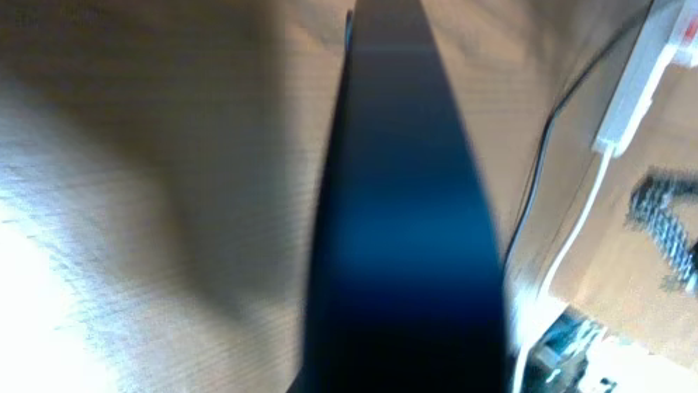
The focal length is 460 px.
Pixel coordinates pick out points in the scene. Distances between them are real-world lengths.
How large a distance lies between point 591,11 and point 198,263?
29.0 centimetres

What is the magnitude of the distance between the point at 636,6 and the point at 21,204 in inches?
17.11

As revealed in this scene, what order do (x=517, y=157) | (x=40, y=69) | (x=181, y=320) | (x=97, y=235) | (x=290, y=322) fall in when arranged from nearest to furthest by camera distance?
(x=40, y=69) → (x=97, y=235) → (x=181, y=320) → (x=290, y=322) → (x=517, y=157)

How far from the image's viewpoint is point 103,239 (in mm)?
110

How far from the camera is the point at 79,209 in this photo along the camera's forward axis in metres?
0.103

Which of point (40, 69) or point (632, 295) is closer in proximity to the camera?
point (40, 69)

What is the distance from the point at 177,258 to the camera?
0.128 meters

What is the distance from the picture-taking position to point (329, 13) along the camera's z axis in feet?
0.426

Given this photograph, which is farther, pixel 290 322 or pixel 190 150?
pixel 290 322

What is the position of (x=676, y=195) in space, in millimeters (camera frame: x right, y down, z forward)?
(144, 0, 190)

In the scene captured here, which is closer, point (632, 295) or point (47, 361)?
point (47, 361)

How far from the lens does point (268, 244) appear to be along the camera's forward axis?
15.4cm

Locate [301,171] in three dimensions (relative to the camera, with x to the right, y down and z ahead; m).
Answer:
(-0.015, -0.008, 0.150)

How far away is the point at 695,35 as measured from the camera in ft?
1.179

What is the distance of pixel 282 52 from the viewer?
12.4cm

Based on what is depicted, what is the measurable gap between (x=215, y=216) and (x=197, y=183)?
13 millimetres

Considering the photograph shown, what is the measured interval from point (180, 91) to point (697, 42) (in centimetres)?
42.8

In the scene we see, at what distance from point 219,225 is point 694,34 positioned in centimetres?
42.3

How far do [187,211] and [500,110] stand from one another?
0.182 m

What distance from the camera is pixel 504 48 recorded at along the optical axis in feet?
0.716

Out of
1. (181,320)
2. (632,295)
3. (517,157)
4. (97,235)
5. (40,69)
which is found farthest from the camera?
(632,295)

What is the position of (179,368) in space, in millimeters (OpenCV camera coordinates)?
(-53, 54, 148)

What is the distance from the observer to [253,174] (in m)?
0.136
